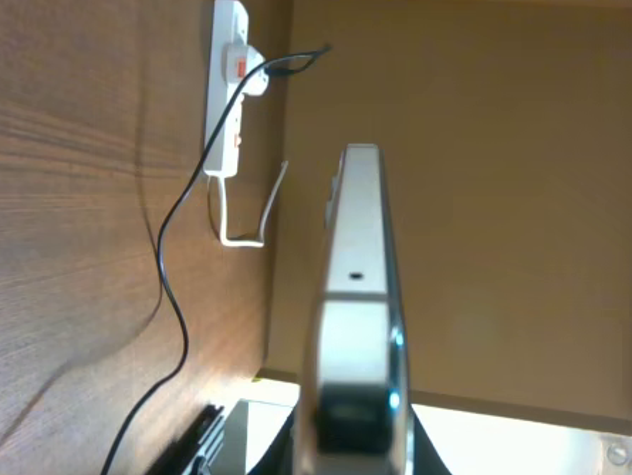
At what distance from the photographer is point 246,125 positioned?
714 mm

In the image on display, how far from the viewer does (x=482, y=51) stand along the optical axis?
0.889 meters

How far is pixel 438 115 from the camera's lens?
90.9 centimetres

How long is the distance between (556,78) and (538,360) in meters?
0.568

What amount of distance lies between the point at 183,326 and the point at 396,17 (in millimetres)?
732

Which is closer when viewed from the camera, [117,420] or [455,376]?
[117,420]

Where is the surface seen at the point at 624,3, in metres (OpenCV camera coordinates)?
(0.605, -0.460, 0.839)

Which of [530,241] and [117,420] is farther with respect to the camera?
[530,241]

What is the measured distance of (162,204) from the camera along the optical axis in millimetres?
472

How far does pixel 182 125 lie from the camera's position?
49.8 centimetres

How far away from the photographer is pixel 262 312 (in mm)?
925

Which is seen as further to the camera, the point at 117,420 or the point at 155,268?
the point at 155,268

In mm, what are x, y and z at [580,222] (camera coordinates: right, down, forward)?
(530, -30, 873)

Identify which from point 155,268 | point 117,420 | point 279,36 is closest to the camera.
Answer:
point 117,420

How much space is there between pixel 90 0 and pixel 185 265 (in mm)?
282

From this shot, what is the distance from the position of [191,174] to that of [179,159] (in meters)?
0.034

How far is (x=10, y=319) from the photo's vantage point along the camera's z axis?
0.297 meters

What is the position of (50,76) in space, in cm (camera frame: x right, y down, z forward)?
(-16.8, -10.3, 31.0)

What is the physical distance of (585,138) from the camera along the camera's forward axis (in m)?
0.864

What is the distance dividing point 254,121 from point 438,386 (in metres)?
0.631

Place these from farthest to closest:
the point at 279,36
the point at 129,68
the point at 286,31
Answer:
the point at 286,31 > the point at 279,36 > the point at 129,68

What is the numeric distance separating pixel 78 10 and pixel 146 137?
0.402 ft

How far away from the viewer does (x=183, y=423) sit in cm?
58.1
